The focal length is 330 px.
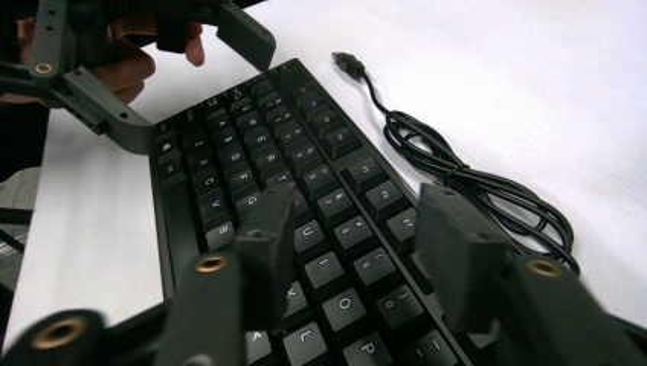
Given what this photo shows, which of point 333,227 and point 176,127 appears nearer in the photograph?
point 333,227

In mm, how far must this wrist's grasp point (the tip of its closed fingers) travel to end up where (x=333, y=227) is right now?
47

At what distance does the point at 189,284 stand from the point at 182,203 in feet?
0.45

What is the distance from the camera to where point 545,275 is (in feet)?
0.20

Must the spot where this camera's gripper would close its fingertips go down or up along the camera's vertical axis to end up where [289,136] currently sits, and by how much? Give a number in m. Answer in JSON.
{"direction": "up", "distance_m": 0.035}

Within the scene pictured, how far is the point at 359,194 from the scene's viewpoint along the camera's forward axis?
165mm

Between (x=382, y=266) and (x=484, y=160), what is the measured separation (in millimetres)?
95

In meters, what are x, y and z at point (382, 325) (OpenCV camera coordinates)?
(0.022, 0.054, 0.124)

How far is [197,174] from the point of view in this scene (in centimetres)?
19.9

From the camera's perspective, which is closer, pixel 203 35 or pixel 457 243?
pixel 457 243

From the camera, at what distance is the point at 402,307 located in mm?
124

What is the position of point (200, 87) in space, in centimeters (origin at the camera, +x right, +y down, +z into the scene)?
(-10.8, -8.4, 29.2)

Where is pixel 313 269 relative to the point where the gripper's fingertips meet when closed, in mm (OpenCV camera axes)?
(-13, 30, 30)

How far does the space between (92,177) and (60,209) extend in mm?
30

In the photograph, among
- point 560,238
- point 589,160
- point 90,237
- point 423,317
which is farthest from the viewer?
point 90,237

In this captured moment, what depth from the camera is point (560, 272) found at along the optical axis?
2.47 inches

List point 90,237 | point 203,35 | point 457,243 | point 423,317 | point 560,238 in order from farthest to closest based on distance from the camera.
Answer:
point 203,35 > point 90,237 > point 560,238 > point 423,317 > point 457,243

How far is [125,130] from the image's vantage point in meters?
0.14

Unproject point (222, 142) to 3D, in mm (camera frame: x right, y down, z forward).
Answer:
(-65, -26, 212)

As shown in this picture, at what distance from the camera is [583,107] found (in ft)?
0.64

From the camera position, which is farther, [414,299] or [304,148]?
[304,148]

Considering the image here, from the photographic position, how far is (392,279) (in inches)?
5.24

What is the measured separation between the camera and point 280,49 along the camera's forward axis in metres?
0.31

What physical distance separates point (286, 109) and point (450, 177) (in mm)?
112

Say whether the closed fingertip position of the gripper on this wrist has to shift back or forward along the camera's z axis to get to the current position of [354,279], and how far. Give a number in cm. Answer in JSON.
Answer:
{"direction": "forward", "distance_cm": 2.7}

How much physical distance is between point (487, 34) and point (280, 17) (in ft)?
0.69

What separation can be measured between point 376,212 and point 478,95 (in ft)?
0.41
